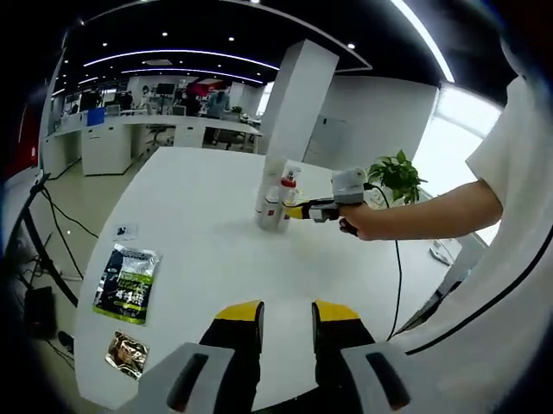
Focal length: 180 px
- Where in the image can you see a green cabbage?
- No green cabbage in this image
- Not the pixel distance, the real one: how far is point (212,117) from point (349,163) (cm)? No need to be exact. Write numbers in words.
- Three hundred four centimetres
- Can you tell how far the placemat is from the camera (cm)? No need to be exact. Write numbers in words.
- No placemat visible
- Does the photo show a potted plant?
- Yep
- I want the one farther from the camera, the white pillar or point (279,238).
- The white pillar
